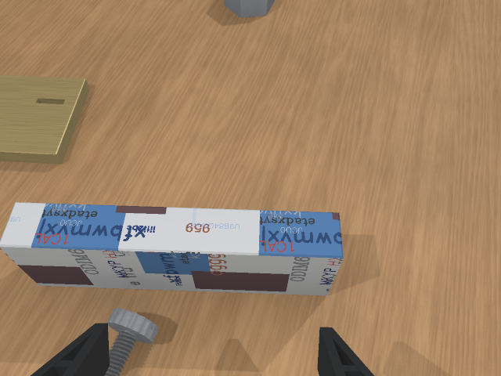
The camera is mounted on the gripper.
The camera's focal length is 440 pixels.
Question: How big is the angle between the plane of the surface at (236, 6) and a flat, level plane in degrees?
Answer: 90

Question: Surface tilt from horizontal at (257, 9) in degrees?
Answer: 90

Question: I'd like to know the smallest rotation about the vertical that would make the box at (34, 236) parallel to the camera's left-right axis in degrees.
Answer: 2

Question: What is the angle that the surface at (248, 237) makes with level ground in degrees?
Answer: 0

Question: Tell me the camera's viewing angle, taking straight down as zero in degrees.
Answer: 34

